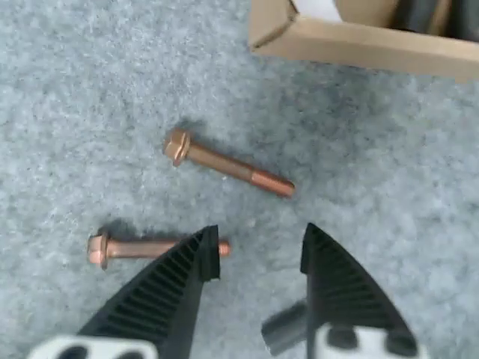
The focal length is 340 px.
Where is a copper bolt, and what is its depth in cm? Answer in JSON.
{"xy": [180, 147], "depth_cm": 16.3}
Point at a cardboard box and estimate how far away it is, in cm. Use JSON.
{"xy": [361, 41], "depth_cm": 11.7}
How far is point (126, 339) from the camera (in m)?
0.076
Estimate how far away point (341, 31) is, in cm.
11.4
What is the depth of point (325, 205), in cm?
20.3
